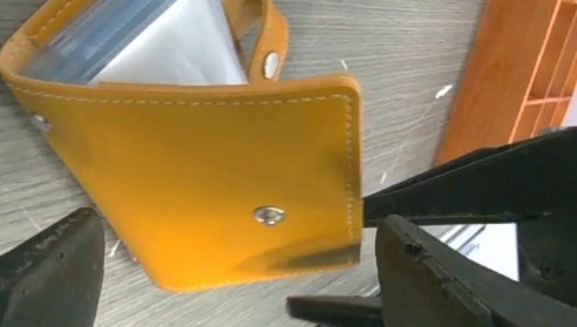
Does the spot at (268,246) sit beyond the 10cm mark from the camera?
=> yes
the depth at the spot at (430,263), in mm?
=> roughly 107mm
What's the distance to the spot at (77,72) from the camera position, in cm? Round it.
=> roughly 15cm
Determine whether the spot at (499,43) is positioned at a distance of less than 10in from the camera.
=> no
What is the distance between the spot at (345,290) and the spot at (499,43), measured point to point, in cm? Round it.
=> roughly 21cm
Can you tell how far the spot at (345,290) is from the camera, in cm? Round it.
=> roughly 41cm
